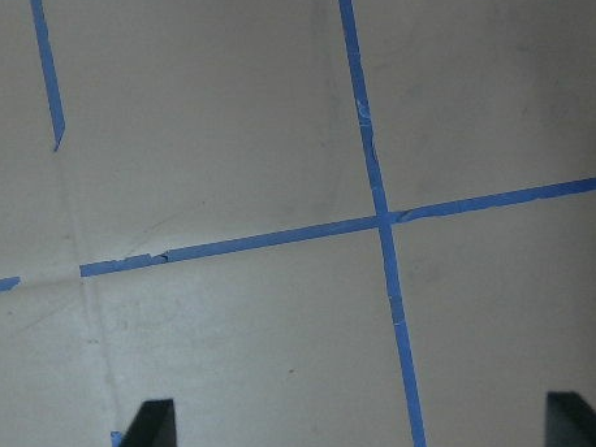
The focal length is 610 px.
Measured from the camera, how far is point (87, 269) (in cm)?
50.4

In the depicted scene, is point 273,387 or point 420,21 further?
point 273,387

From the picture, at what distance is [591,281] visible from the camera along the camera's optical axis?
1.577 feet

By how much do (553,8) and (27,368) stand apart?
0.516m

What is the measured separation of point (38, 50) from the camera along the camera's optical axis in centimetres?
48.6

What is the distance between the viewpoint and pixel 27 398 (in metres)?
0.519

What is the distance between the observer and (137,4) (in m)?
0.478

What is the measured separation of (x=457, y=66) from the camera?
0.468 meters

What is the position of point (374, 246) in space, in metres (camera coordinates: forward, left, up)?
(0.488, -0.061, -0.018)

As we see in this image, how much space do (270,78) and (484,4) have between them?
178mm

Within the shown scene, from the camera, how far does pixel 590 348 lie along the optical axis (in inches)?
19.17

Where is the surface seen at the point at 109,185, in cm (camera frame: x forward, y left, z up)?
(49.5, 15.3, 3.1)

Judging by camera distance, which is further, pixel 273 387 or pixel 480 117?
pixel 273 387

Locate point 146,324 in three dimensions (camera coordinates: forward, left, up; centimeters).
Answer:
(50.6, 12.5, -8.3)

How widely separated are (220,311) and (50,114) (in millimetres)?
211

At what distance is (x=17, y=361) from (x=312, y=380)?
247 mm

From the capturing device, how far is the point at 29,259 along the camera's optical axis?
1.659 ft

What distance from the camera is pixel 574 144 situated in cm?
47.0

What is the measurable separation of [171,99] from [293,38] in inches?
4.31

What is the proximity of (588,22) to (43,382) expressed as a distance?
52.9cm
